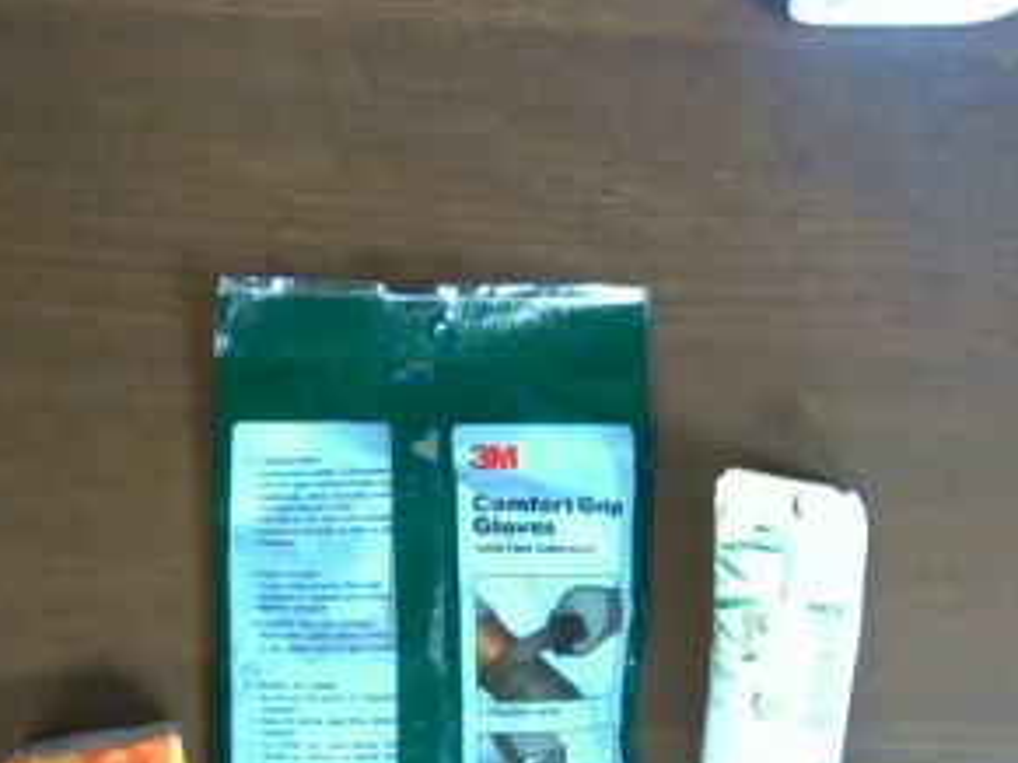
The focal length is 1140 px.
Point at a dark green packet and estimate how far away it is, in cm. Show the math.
Position in the image: (432, 460)
Edges: (224, 683), (633, 677)
Apparent span = sqrt((633 - 224)^2 + (683 - 677)^2) = 409 px
Physical span ≈ 12.8 cm
Depth = focal length * physical span / apparent span = 1140 * 12.8 / 409 = 35.7 cm
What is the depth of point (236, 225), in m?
0.371
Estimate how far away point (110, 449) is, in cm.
36.2
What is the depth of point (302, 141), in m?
0.374
